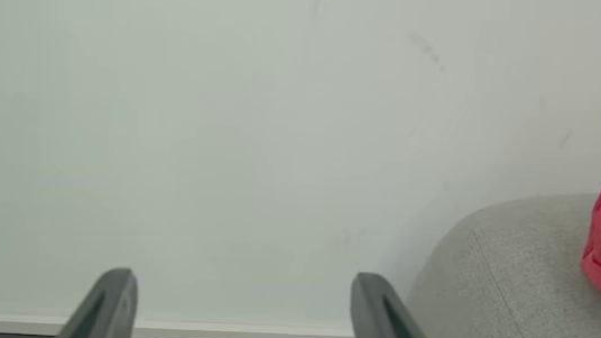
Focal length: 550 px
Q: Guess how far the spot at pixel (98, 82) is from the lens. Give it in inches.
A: That's 23.5 inches.
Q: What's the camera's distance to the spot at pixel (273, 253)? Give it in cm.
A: Estimated at 67.8 centimeters.
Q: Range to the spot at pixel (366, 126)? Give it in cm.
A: That's 61.1 centimeters.
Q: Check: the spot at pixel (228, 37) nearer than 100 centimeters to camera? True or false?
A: True
